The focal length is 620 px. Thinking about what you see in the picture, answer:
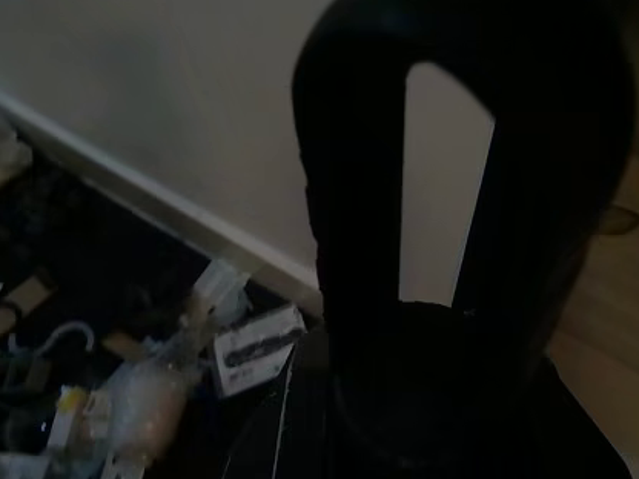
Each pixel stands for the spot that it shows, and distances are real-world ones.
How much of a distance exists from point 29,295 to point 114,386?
192 mm

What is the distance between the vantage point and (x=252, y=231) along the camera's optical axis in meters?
0.75

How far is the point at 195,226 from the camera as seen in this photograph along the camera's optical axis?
0.80 m

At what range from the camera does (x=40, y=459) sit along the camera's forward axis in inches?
27.41

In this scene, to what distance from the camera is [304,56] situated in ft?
0.20

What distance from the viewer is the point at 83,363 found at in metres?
0.77

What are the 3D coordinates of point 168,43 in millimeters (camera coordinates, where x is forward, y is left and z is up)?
(537, 131, 168)

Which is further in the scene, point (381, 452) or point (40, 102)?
point (40, 102)

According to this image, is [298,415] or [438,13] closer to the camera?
[438,13]

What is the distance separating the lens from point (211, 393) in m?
0.72

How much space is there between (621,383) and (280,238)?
471 mm

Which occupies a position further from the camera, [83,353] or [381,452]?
[83,353]

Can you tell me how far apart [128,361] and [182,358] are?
6.7cm

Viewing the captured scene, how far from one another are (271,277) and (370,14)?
73.4 cm

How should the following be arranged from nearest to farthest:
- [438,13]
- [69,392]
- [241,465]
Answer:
[438,13], [241,465], [69,392]

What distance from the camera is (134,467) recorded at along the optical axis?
68.9cm

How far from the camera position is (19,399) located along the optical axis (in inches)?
29.20

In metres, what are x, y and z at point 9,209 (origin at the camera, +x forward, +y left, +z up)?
(0.898, 0.440, 0.043)

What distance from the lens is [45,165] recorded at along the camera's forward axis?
3.123 feet

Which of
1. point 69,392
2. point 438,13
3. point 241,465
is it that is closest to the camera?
point 438,13

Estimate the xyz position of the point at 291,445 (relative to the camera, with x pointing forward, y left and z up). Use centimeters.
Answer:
(7.0, 0.3, -2.3)

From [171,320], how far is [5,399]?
205 mm
